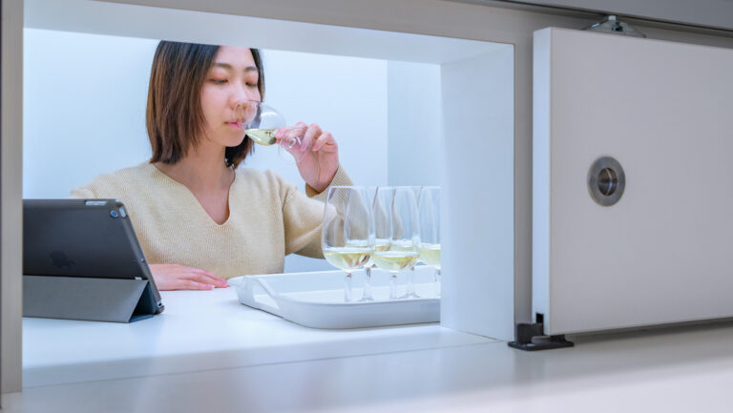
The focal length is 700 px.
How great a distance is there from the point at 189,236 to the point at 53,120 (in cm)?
76

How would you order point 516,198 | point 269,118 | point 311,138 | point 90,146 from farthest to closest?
point 90,146
point 311,138
point 269,118
point 516,198

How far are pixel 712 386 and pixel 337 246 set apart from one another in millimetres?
546

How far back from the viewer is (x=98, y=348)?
1.04m

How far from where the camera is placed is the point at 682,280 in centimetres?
121

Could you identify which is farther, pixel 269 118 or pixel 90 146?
pixel 90 146

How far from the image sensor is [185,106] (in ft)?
10.6

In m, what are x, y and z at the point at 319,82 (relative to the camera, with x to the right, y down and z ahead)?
(-0.24, -0.64, 3.60)

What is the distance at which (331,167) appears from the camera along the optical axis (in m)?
3.32

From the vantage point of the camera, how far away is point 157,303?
1.31 metres

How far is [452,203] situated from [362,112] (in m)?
2.55

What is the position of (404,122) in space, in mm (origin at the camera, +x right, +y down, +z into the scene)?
(199, -443, 3668)

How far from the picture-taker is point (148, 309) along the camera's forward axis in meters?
1.30

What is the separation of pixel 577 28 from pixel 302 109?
2.48 m

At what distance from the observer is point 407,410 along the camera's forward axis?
2.42 ft

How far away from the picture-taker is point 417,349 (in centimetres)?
106

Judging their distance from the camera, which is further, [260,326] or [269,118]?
[269,118]

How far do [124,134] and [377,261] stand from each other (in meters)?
2.32

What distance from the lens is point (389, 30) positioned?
1011 mm

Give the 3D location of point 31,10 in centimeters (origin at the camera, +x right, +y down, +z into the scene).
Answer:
(-44, -25, 90)

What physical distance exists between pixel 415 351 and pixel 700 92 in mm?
681

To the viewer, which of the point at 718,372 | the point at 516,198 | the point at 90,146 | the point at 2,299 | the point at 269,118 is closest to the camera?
the point at 2,299

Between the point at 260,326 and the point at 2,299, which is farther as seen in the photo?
the point at 260,326
